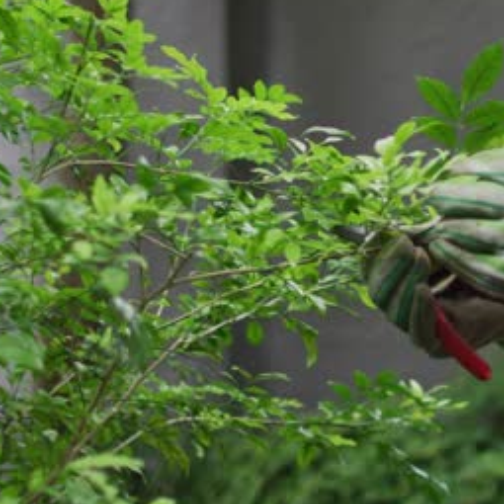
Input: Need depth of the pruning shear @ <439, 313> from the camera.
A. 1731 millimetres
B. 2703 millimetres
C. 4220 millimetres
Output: A
